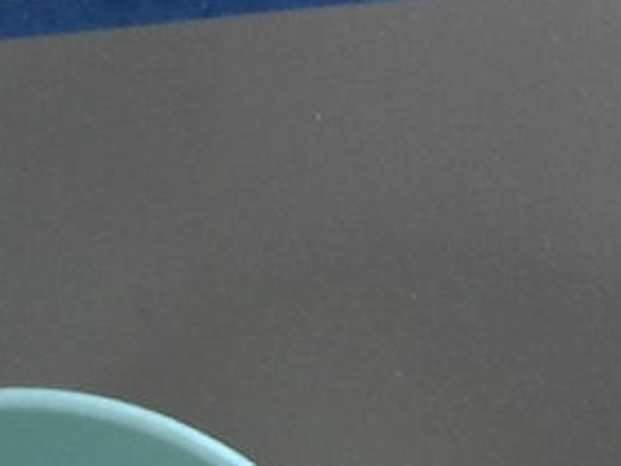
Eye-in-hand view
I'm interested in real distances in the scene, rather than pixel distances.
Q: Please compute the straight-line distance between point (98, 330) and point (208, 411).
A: 2.9 centimeters
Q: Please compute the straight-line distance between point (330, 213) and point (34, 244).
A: 6.4 centimeters
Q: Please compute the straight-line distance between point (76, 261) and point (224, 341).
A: 3.7 centimeters
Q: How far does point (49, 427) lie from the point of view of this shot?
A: 16.9 centimeters
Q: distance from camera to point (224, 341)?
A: 20.7 centimeters
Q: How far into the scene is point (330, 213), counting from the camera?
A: 20.7 centimeters
